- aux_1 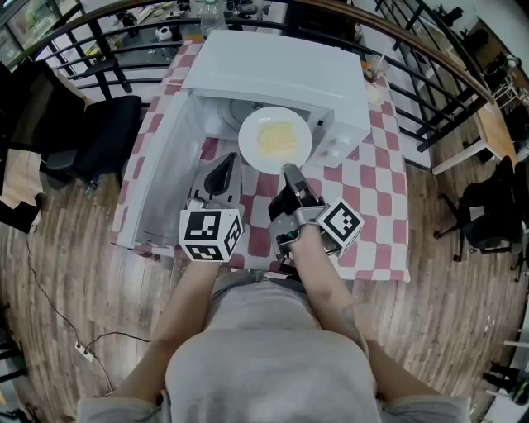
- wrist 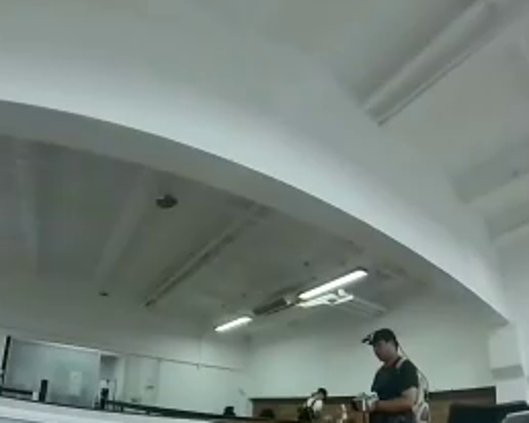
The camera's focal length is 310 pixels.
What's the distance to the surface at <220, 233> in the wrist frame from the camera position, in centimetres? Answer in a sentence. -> The z-distance from the camera to the surface at <220, 233> in the wrist frame is 384 centimeters.
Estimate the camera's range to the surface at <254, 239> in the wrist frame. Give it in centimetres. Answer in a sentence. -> The range from the camera to the surface at <254, 239> in the wrist frame is 399 centimeters.
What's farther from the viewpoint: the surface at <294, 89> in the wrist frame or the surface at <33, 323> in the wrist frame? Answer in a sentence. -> Given the surface at <294, 89> in the wrist frame and the surface at <33, 323> in the wrist frame, the farther one from the lens is the surface at <33, 323> in the wrist frame.
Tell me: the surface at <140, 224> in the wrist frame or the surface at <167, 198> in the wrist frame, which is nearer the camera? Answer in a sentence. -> The nearer to the camera, of the surface at <140, 224> in the wrist frame and the surface at <167, 198> in the wrist frame, is the surface at <167, 198> in the wrist frame.
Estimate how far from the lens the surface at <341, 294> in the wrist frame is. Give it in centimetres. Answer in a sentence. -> By my estimate, the surface at <341, 294> in the wrist frame is 468 centimeters from the camera.
